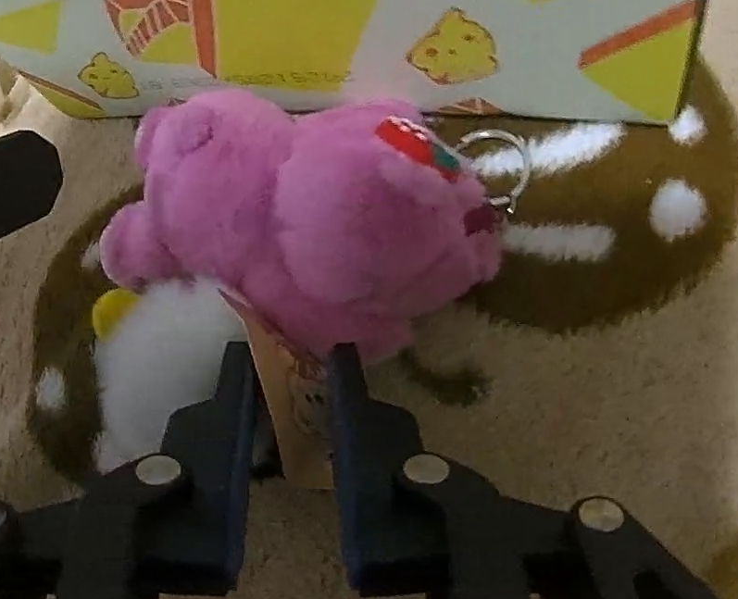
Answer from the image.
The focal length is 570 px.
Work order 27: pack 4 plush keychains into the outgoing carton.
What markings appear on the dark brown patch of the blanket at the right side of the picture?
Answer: White stripes and dots
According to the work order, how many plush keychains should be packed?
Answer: The work order calls for 4 plush keychains.
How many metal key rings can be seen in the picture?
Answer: There is one metal key ring.
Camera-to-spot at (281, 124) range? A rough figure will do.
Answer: From the viewpoint of this photo, the spot at (281, 124) is 140 millimetres away.
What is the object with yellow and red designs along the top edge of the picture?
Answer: It is a printed box with yellow and red designs on a pale background.
